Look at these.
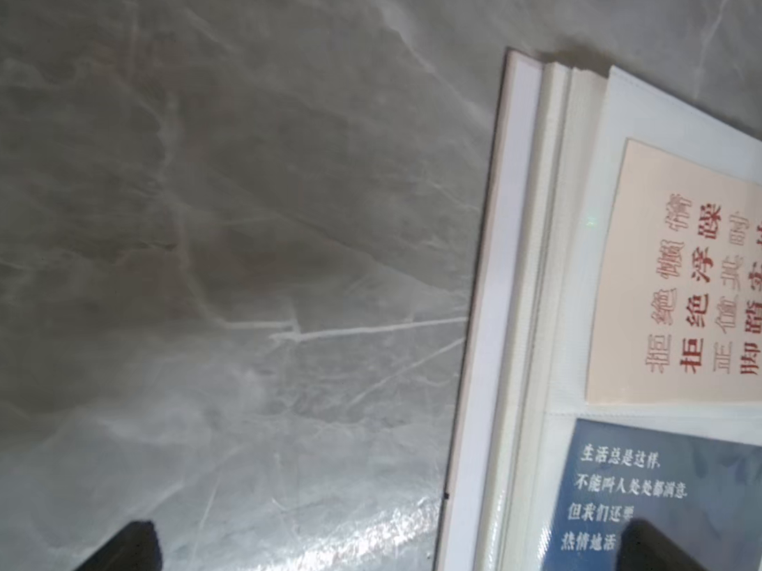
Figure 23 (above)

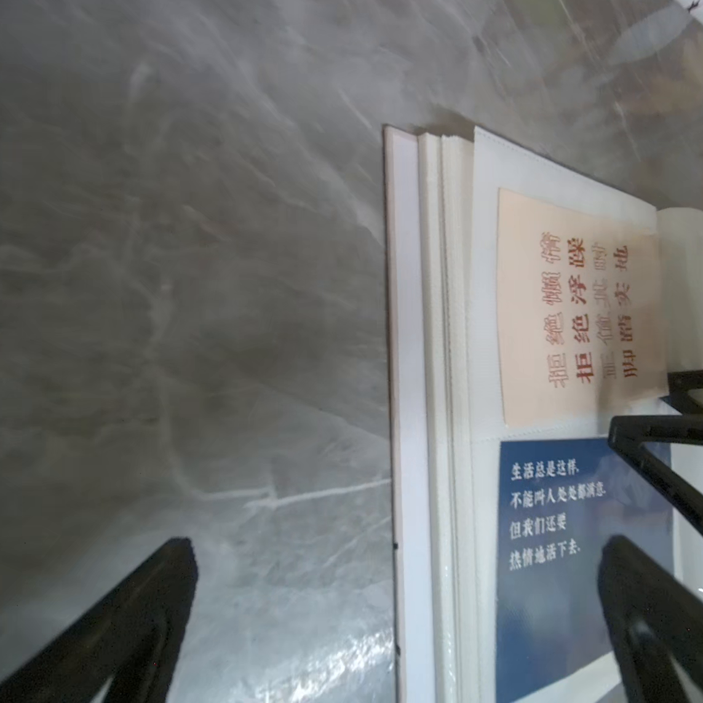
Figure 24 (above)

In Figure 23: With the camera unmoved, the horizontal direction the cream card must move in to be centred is left.
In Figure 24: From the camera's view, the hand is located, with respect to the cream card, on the left.
